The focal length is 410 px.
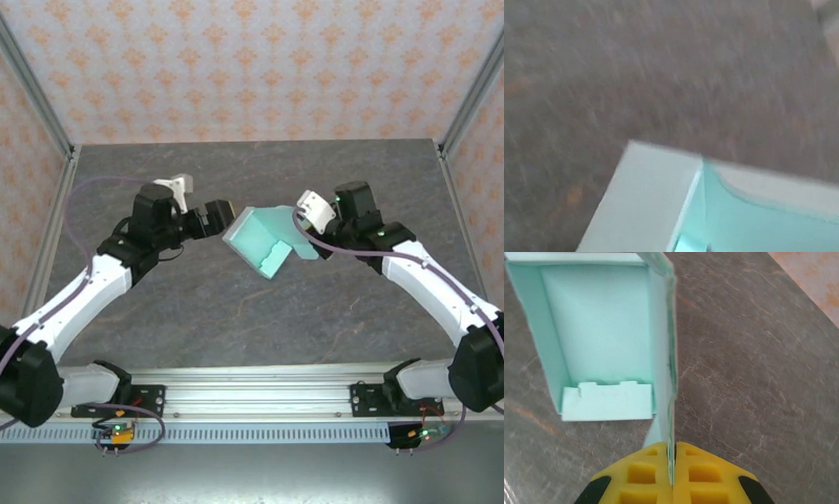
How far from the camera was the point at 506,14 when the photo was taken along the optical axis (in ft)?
1.176

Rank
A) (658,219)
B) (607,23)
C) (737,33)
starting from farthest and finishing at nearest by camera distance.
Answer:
(737,33) > (607,23) > (658,219)

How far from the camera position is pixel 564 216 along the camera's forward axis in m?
0.312

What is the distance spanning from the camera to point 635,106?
0.406 meters

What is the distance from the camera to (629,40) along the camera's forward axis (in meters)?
0.441

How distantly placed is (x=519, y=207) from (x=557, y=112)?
90 mm

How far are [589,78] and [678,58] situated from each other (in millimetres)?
131

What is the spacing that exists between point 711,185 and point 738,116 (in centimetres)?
30.5

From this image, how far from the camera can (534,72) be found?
351 millimetres

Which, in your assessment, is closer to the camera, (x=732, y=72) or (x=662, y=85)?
(x=662, y=85)

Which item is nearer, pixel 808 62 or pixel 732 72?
pixel 732 72

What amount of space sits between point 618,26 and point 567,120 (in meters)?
0.136

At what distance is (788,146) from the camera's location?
546 millimetres

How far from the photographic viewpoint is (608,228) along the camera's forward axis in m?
0.184

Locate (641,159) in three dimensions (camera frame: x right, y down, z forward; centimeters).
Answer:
(-1.5, 1.7, 20.7)

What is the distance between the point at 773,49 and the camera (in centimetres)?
62.9

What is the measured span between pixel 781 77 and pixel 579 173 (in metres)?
0.377

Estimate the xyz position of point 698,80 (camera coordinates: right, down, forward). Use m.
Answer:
(0.032, -0.052, 0.487)

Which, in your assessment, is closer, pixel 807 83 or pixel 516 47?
pixel 516 47

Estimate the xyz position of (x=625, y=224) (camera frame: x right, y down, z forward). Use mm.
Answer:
(-21, 45, 185)

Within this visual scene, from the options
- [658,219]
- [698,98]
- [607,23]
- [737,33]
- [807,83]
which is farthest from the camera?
[807,83]

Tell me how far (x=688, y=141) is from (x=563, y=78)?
0.143 meters

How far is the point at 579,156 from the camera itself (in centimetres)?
34.3
